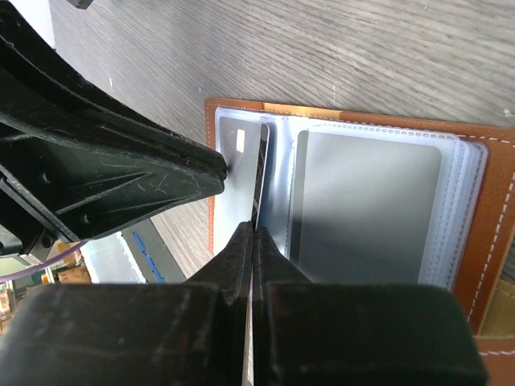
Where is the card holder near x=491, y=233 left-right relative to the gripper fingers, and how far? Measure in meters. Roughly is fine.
0.07 m to the right.

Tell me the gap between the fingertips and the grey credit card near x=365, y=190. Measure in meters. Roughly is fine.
0.06 m.

